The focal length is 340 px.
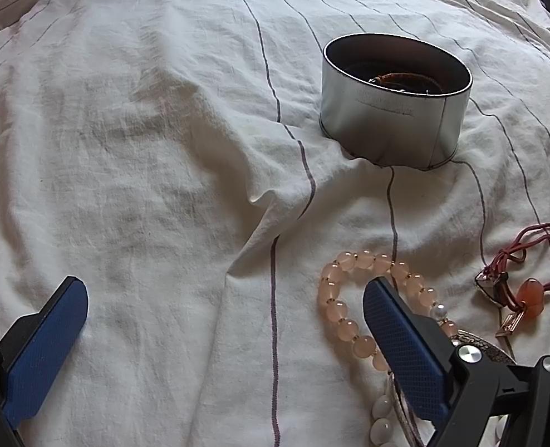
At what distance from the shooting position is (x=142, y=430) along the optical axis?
0.083m

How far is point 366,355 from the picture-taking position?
0.114 m

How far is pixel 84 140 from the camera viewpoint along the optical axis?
0.158 m

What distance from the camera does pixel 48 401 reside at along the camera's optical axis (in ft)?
0.264

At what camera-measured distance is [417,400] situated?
76 millimetres

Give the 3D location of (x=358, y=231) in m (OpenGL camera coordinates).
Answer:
(0.036, -0.004, -0.146)

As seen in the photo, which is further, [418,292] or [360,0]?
[360,0]

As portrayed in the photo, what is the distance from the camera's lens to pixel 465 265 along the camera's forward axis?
0.142 meters

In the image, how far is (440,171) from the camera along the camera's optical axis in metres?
0.177

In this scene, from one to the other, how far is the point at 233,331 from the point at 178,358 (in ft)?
0.069

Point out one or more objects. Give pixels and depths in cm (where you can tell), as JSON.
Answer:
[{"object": "pink bead bracelet", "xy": [343, 312]}, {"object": "round tin", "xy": [395, 103], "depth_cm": 15.9}, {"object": "striped bed sheet", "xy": [114, 156], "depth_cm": 15.4}]

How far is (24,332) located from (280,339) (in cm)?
8.0

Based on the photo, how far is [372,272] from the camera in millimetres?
136

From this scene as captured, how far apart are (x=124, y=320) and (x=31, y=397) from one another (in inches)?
1.95

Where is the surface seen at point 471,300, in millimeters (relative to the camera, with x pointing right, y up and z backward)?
(88, -36, -133)

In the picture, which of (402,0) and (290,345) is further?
(402,0)

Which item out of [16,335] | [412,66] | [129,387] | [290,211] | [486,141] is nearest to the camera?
[16,335]

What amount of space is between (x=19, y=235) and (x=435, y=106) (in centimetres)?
20.8
